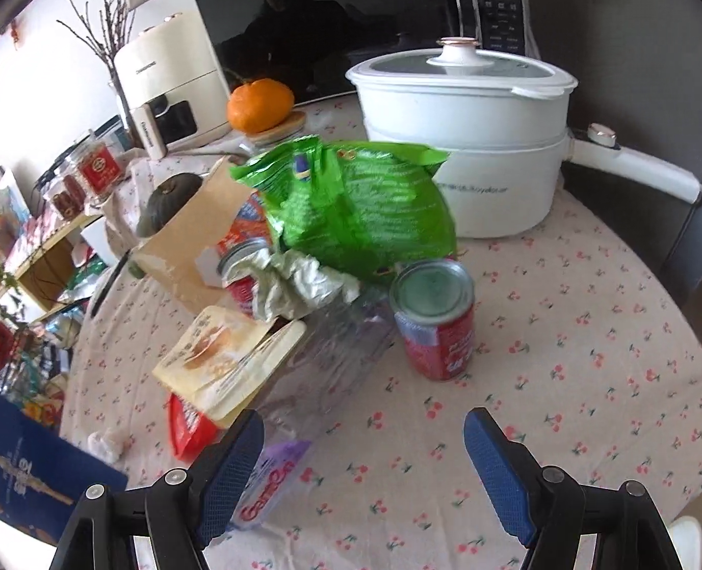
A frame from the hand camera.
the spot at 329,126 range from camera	459 mm
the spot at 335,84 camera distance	402 mm
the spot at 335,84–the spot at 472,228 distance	303 mm
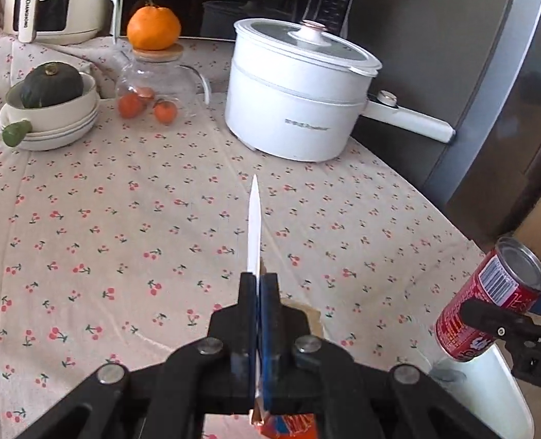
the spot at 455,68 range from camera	512 mm
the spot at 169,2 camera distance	426 mm
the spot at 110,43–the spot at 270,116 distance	377 mm
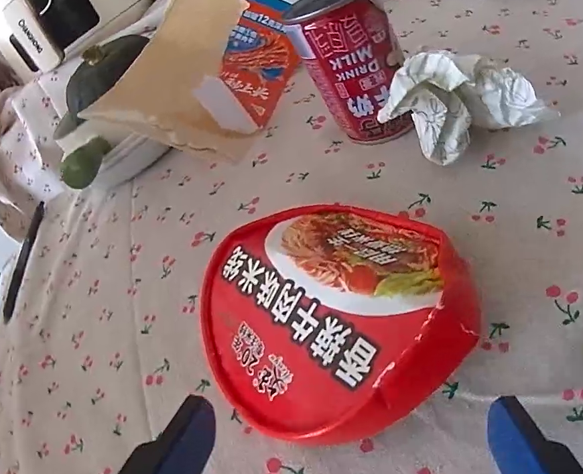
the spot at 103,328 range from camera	246 mm
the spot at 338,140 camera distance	245 mm
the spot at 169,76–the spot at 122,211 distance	117 mm
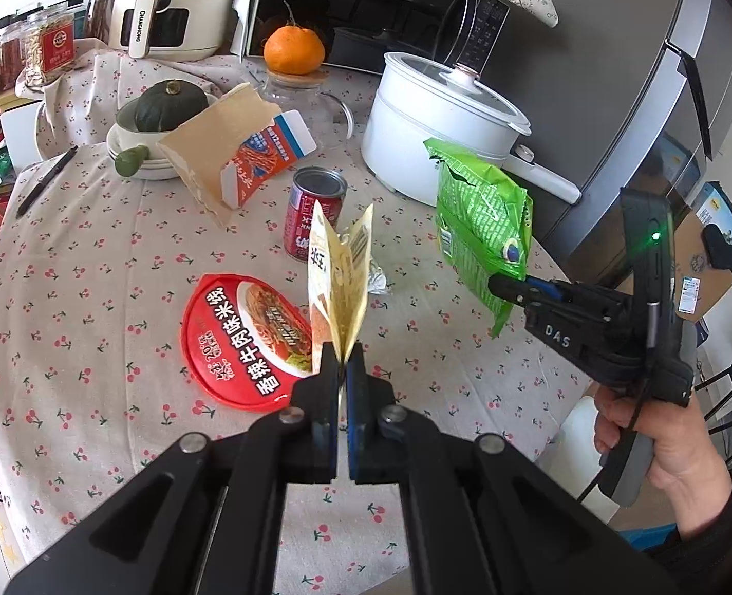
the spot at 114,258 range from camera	239 mm
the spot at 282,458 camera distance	69 mm
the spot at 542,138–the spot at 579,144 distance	99 mm
